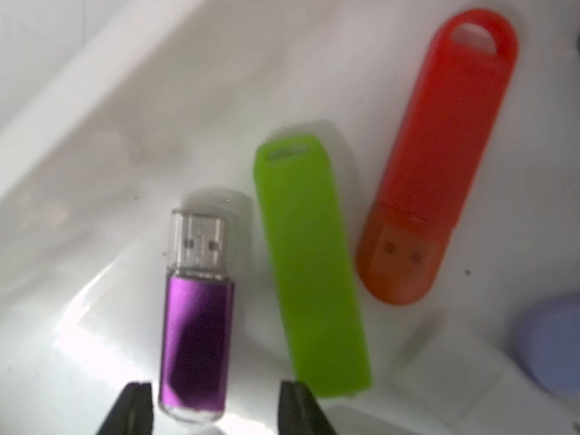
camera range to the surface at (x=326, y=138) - 4 in
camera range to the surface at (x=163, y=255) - 4 in
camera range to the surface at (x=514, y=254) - 5 in
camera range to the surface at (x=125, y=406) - 3 in
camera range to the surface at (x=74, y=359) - 5 in
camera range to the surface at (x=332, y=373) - 4 in
